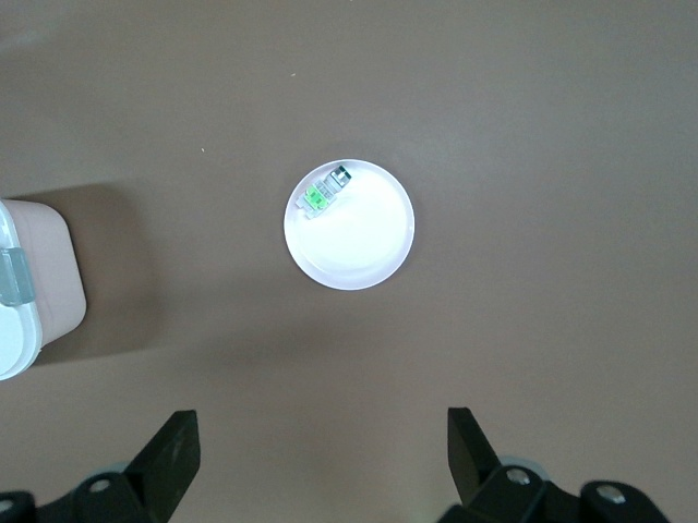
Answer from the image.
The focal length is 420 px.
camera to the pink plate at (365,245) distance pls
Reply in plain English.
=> The camera sees the pink plate at (365,245) at a depth of 61.4 cm.
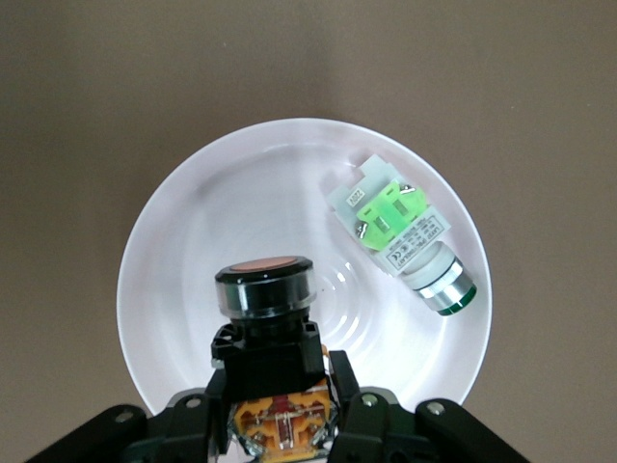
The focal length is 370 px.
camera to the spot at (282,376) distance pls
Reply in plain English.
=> The camera sees the spot at (282,376) at a depth of 12.1 cm.
